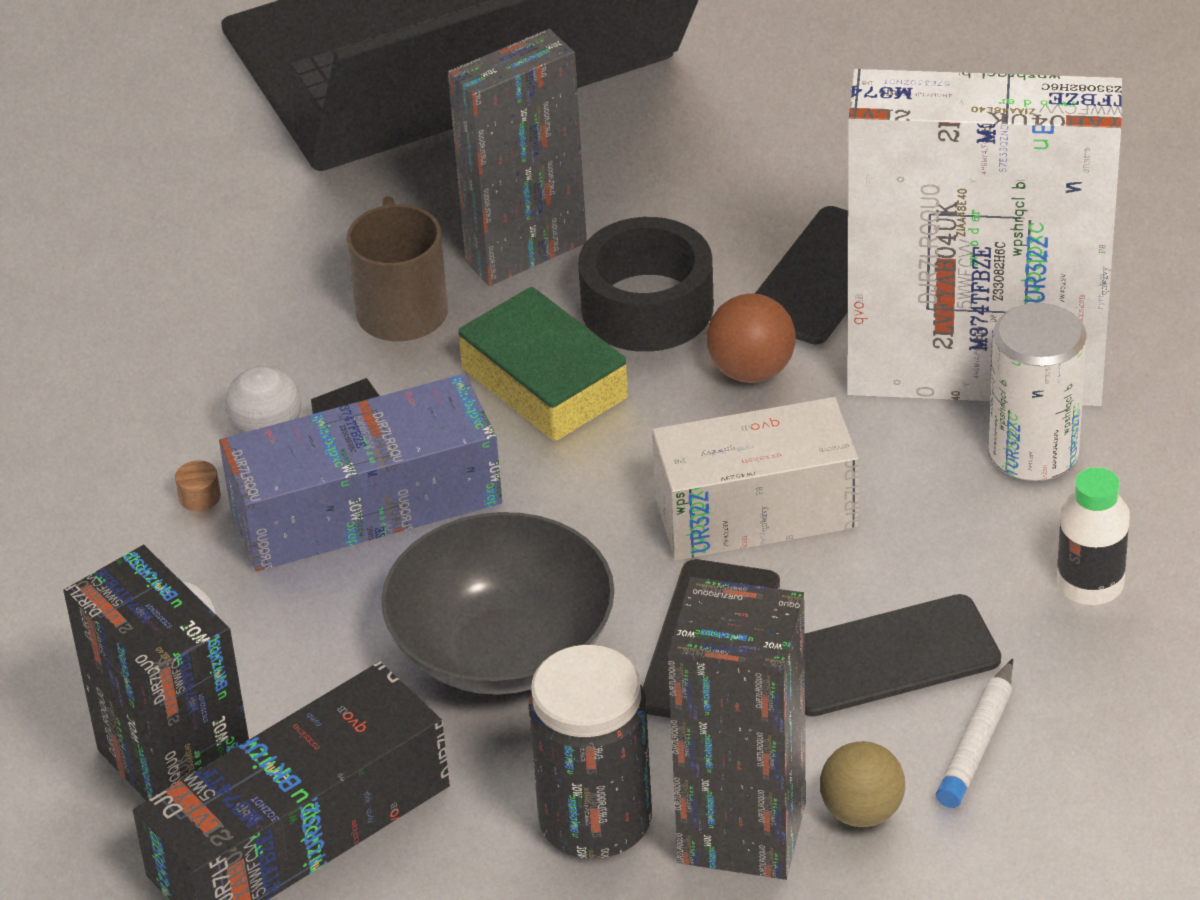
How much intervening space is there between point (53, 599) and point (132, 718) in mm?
233

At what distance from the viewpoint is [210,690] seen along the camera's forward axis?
233.8cm

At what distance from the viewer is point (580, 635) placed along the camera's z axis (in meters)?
2.50

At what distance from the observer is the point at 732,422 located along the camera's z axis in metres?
2.56

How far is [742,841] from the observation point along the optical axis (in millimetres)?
2333

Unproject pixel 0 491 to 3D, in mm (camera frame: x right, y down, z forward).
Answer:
(-444, 31, 2650)

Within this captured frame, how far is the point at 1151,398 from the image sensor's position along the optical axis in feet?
8.74

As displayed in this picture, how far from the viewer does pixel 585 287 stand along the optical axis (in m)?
2.72

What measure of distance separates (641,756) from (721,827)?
0.07 m

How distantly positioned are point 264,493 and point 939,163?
0.53 m

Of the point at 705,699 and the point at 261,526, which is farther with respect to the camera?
the point at 261,526

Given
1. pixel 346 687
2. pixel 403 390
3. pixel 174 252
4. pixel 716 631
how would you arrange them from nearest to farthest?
pixel 716 631, pixel 346 687, pixel 403 390, pixel 174 252

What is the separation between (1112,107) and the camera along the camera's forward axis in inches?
98.18

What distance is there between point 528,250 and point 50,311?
1.233 feet

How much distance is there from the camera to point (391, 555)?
2.58m

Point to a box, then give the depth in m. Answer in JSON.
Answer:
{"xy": [154, 672], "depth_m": 2.292}

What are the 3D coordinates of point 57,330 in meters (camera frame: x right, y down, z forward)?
(-0.421, -0.093, 2.776)

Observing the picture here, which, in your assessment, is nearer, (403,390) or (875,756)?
(875,756)
